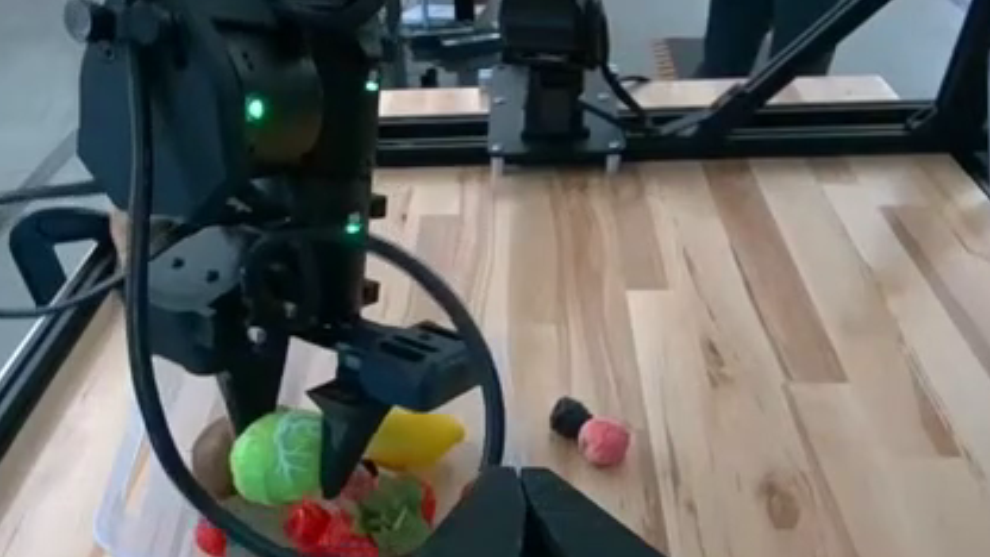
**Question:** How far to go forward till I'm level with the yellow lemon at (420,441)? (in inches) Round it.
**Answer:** 12 inches

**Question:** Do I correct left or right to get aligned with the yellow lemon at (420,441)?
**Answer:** left

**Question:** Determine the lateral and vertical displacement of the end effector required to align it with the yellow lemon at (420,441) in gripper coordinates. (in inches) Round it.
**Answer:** left 1 inch / down 5 inches

